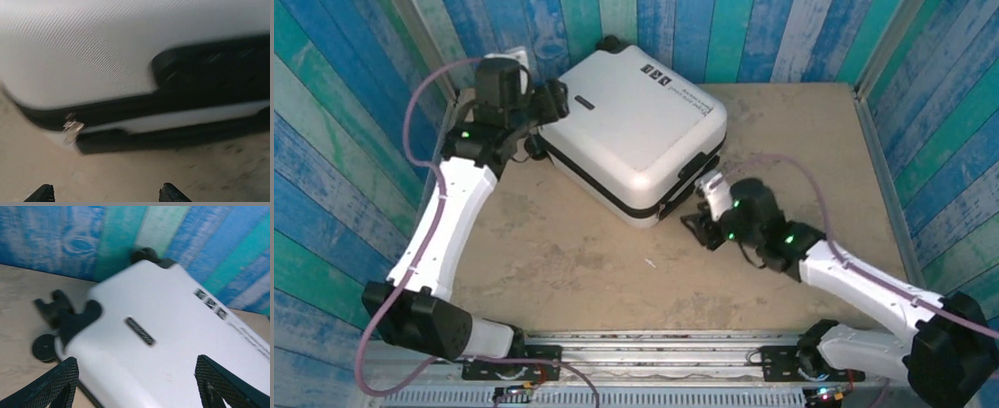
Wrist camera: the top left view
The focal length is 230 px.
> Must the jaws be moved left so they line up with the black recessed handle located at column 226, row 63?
nope
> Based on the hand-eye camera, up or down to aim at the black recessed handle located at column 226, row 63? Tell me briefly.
I'd say up.
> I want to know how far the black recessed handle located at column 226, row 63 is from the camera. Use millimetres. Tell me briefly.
Depth: 132 mm.
